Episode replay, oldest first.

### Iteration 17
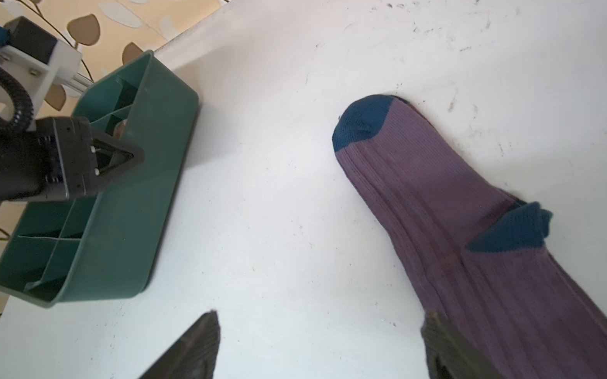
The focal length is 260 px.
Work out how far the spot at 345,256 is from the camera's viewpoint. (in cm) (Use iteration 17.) 22.3

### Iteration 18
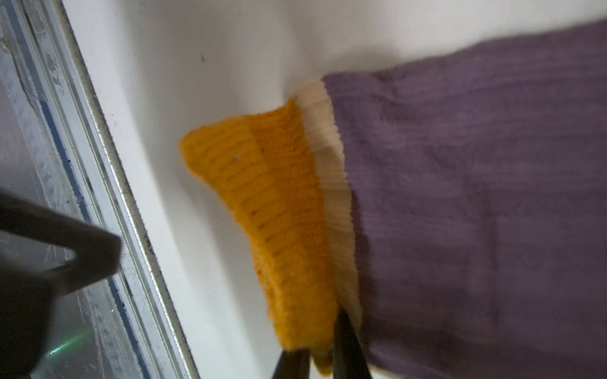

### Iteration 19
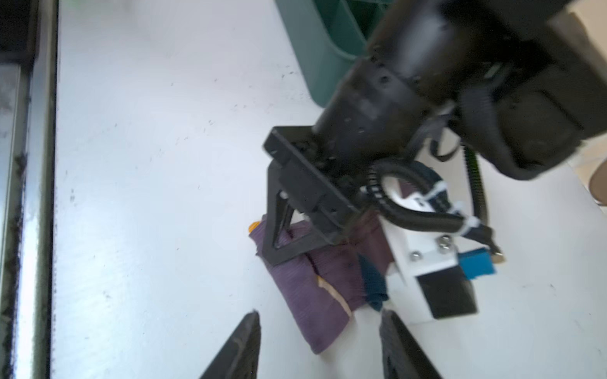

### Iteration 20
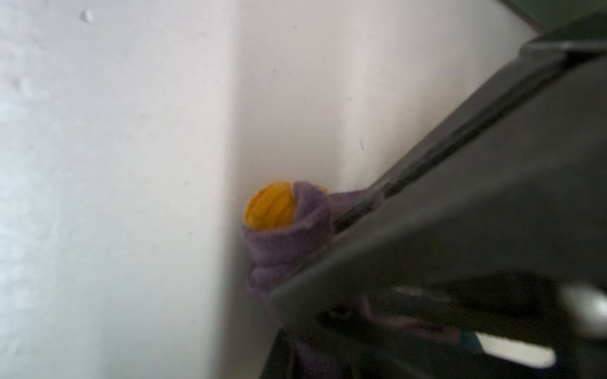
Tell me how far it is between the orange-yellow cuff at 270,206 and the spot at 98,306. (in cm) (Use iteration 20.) 5.0
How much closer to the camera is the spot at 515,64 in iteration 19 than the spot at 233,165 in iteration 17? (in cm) 21.5

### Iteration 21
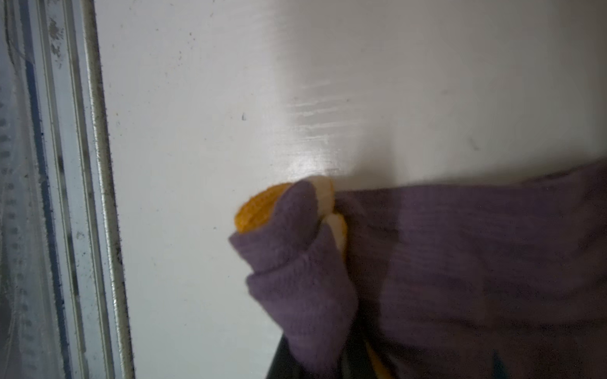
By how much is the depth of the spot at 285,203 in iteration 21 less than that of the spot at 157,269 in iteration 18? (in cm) 10.4
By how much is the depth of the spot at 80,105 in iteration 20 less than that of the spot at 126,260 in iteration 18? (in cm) 12.7
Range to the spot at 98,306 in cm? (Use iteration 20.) 7.3
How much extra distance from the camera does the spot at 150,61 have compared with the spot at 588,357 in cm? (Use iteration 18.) 7.3
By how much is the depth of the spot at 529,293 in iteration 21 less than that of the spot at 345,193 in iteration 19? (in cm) 6.1
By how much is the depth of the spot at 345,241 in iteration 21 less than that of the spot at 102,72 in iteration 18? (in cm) 6.7
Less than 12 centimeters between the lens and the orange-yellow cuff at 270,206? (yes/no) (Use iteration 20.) Yes.
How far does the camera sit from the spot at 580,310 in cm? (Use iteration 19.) 31.1
